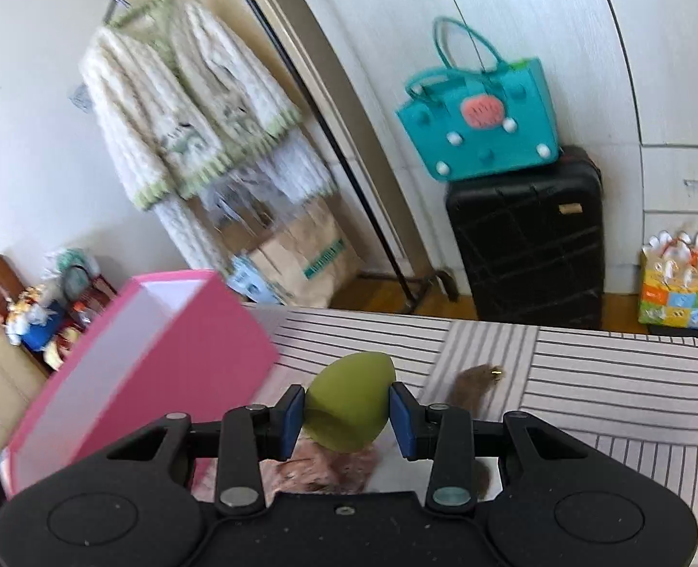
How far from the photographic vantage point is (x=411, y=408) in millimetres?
108

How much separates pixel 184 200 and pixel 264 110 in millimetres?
362

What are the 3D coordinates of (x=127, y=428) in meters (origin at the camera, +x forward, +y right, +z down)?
(0.210, -0.162, 0.103)

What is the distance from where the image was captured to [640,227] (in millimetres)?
730

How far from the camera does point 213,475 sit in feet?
0.834

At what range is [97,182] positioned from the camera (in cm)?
121.0

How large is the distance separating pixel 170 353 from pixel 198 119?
2.853ft

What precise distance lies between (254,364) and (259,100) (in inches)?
36.71

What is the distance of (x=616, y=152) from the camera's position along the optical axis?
2.139ft

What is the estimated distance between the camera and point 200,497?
0.241 m

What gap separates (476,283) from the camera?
846 millimetres

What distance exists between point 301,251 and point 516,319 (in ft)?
2.289

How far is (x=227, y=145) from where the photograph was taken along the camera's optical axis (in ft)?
3.121

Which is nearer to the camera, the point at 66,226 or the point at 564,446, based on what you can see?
the point at 564,446

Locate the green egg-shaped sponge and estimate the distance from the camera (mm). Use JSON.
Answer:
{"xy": [349, 402], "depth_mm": 136}

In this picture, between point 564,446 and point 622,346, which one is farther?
point 622,346

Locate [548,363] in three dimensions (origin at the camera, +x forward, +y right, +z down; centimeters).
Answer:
(21.3, 13.6, 5.2)

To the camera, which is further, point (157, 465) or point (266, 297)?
point (266, 297)
